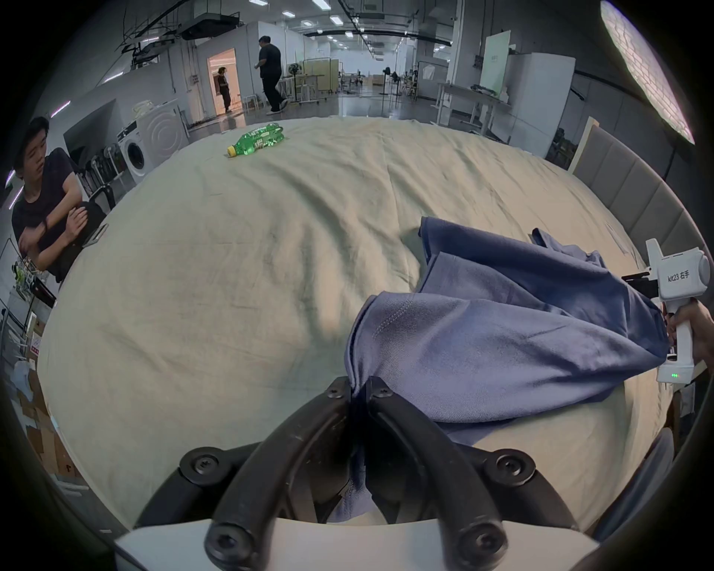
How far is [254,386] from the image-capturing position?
0.139m

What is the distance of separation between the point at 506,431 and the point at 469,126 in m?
4.675

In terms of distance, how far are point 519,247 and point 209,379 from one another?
323mm

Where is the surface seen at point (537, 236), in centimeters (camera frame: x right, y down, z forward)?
(27.8, -7.6, 24.4)

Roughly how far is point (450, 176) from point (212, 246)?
1.321 feet

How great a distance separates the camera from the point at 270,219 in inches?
9.75

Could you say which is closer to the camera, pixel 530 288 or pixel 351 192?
pixel 530 288

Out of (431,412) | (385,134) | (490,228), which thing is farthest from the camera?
(385,134)

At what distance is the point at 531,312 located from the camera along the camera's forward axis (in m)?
0.153

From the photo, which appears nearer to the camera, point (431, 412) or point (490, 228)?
point (431, 412)

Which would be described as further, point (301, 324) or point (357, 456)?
point (301, 324)

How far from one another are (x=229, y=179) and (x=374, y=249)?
13.28 inches

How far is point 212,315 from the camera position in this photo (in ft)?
0.559

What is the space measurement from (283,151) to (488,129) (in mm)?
4455

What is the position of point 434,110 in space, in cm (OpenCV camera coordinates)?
(172.5, -393.4, 347.0)

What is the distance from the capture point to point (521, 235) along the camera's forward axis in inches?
9.82

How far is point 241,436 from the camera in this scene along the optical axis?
0.116 m

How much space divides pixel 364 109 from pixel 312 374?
445.7cm

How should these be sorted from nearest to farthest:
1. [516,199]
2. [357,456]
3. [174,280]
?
1. [357,456]
2. [174,280]
3. [516,199]

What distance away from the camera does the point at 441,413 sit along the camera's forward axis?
0.114 metres

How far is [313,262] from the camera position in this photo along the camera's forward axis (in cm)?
20.7

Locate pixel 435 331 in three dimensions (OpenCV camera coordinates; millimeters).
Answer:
(55, 31, 139)

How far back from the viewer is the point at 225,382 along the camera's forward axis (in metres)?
0.138
